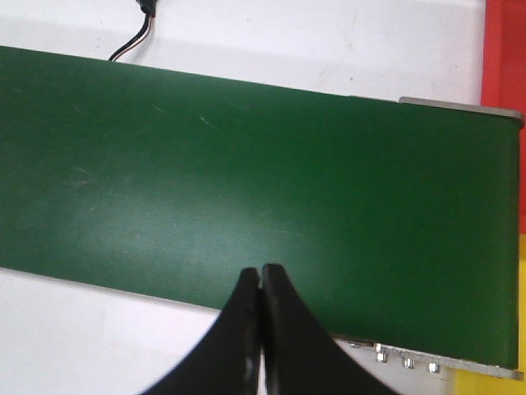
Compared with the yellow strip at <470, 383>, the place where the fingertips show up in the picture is higher.
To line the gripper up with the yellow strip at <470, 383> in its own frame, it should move 12.9 centimetres right and 13.4 centimetres down.
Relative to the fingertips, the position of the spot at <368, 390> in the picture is lower.
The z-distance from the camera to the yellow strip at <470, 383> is 25.7 centimetres.
